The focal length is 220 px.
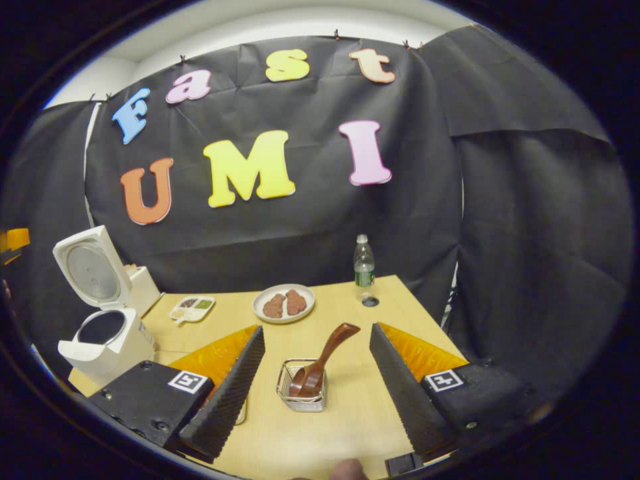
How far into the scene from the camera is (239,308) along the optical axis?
25.29 inches

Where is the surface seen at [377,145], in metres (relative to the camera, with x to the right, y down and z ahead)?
(0.235, -0.435, 0.768)

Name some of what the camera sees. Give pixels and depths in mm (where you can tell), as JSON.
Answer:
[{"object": "brown wooden spoon", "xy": [327, 353], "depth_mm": 289}, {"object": "wooden table", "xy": [347, 420]}, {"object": "small wire chopstick holder", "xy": [312, 405]}, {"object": "green-labelled bottle", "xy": [363, 261], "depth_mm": 591}, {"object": "cooker", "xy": [110, 343]}]

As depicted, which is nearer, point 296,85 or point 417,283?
point 296,85

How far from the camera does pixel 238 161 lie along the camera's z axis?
0.749 m

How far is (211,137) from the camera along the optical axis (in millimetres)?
706

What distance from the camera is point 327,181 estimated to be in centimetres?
78.7

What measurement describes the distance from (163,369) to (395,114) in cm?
103.5

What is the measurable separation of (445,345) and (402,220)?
0.592 meters

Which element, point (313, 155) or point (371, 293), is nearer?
point (371, 293)

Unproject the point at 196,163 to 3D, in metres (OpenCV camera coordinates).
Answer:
(-0.502, -0.362, 0.720)

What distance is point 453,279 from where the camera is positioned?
92.2cm

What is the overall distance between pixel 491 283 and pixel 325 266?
728 mm

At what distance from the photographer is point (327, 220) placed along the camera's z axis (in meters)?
0.812

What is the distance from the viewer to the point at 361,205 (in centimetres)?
81.2

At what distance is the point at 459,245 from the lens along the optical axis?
0.866 meters

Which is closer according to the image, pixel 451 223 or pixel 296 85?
pixel 296 85

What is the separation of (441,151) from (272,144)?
735 millimetres
